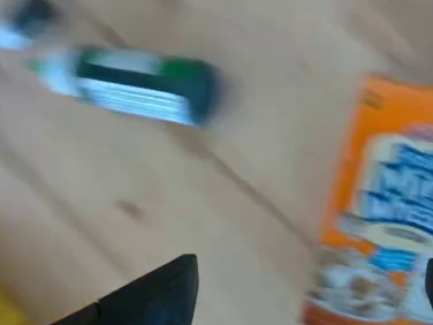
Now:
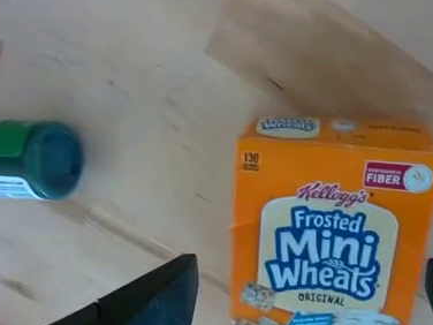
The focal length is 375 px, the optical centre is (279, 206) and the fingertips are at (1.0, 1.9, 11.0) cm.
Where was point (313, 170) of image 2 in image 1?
[424, 114]
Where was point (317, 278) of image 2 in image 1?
[408, 215]
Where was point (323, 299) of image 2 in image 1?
[409, 236]
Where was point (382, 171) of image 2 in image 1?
out of view
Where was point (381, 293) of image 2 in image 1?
out of view
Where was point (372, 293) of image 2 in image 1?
out of view
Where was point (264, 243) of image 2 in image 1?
[364, 174]
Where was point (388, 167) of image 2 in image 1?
out of view
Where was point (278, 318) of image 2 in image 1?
[362, 249]
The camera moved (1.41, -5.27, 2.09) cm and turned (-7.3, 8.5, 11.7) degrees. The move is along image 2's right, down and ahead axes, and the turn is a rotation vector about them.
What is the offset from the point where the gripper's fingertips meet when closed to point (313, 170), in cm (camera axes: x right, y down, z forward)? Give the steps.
In image 1: (424, 114)
Lens distortion: small
With the camera's turn undone = (424, 114) rotated by (7.3, -8.5, -11.7) degrees = (342, 44)
Disparity in y = 44 - 170 = -126 px
Pixels from centre = 44 - 206 = -162 px
Depth = (focal length * move down - pixels from centre * move ahead) / disparity = (375 * (-5.27) - (-162) * 2.09) / (-126) = (-1976.25 - (-338.58)) / (-126) = -1637.67 / (-126) = 13.0 cm
Right of the camera = (x - centre x) * depth / focal length = (313 - 279) * 13.0 / 375 = 1.2 cm
Down from the camera = (y - centre y) * depth / focal length = (170 - 206) * 13.0 / 375 = -1.2 cm
Offset = (right, down, depth) - fingertips = (1.2, -1.2, 13.0) - (1.0, 1.9, 11.0) = (0.2, -3.1, 2.0) cm
Would the fingertips close on that exact spot? no
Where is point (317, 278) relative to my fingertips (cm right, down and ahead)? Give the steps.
In image 1: (408, 215)
Lens distortion: small
With the camera's turn undone = (408, 215) rotated by (7.3, -8.5, -11.7) degrees = (344, 148)
Disparity in y = 148 - 278 = -130 px
Pixels from centre = 148 - 206 = -58 px
Depth = (focal length * move down - pixels from centre * move ahead) / disparity = (375 * (-5.27) - (-58) * 2.09) / (-130) = (-1976.25 - (-121.22)) / (-130) = -1855.03 / (-130) = 14.3 cm
Right of the camera = (x - centre x) * depth / focal length = (317 - 279) * 14.3 / 375 = 1.4 cm
Down from the camera = (y - centre y) * depth / focal length = (278 - 206) * 14.3 / 375 = 2.7 cm
Offset = (right, down, depth) - fingertips = (1.4, 2.7, 14.3) - (1.0, 1.9, 11.0) = (0.4, 0.8, 3.3) cm
Would the fingertips close on that exact spot? no
